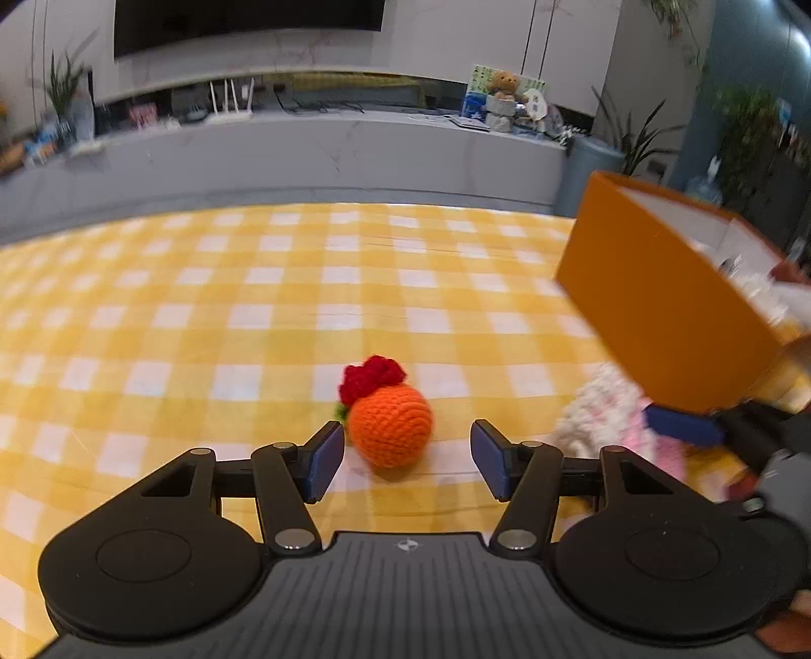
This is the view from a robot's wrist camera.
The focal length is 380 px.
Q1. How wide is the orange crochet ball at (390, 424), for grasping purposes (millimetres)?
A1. 39 mm

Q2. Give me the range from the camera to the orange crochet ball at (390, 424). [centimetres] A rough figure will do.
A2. 17 cm

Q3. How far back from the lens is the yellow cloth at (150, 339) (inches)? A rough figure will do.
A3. 9 in

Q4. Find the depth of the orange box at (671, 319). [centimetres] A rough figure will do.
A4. 22 cm

